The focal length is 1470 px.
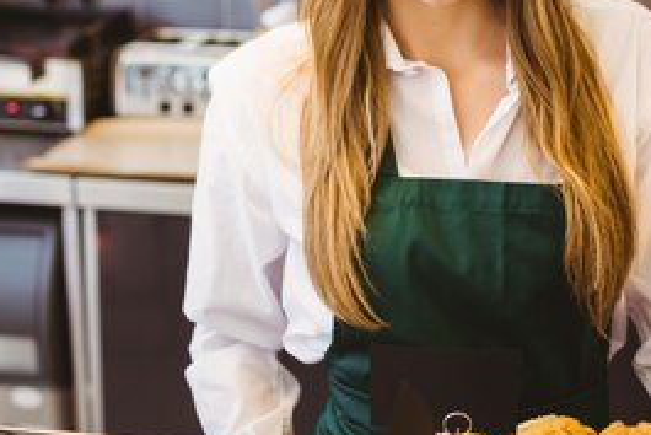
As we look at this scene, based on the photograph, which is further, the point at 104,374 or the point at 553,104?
the point at 104,374

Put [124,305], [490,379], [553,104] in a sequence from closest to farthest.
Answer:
1. [490,379]
2. [553,104]
3. [124,305]

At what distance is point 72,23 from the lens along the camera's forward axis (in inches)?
138

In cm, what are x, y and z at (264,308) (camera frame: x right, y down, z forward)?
(-7, 11, 179)

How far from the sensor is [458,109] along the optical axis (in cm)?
174

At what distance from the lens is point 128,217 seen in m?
2.98

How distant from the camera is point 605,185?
5.45 ft

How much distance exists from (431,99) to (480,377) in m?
0.47

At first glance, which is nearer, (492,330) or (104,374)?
(492,330)

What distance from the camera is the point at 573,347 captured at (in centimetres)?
172

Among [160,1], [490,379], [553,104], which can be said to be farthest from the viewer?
[160,1]

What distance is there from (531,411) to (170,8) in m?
2.11

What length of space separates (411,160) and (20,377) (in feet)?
5.27

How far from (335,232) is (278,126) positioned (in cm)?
17

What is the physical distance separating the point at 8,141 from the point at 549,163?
1.82 metres

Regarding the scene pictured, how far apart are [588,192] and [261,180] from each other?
1.27 feet

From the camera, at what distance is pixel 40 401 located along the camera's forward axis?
3.11 m

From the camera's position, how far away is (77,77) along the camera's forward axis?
3211mm

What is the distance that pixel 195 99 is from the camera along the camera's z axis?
323 cm

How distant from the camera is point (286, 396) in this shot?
1.78 m

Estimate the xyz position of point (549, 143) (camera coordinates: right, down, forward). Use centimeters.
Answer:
(26, -8, 167)

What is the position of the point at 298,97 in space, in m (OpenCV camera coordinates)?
(-0.03, -0.14, 1.75)

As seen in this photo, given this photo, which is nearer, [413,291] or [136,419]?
[413,291]
